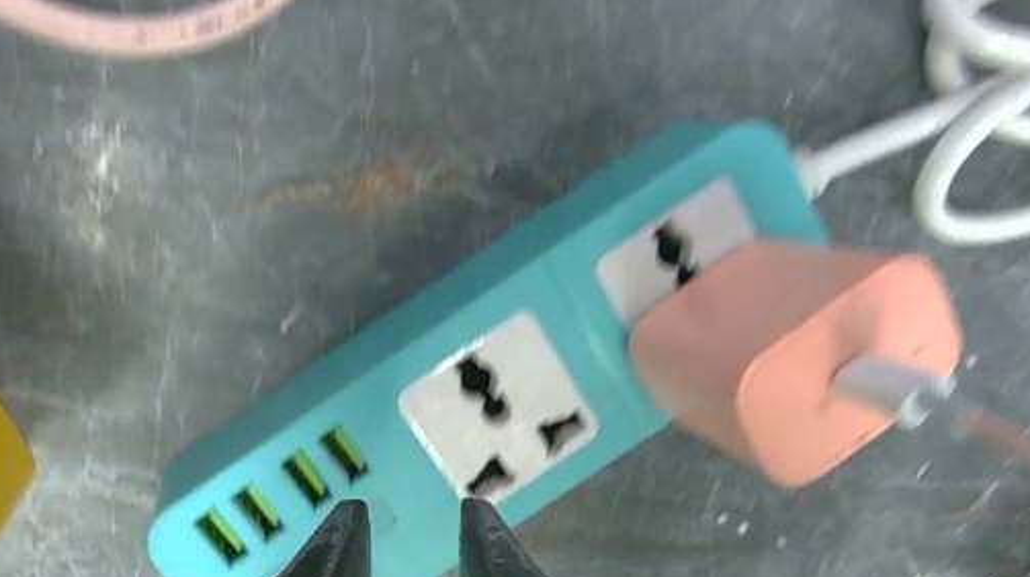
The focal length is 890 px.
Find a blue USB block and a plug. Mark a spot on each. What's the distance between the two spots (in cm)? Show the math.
Blue USB block: pixel (478, 397), depth ≈ 18.7 cm
Plug: pixel (750, 338), depth ≈ 15.2 cm
Gap across the image ≈ 4.6 cm
Depth gap = 18.7 - 15.2 = 3.5 cm
Total distance = √(gap across the image² + depth gap²) = √(4.6² + 3.5²) = 5.8 cm
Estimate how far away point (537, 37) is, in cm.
19.7
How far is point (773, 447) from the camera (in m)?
0.152
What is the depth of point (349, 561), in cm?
11.5
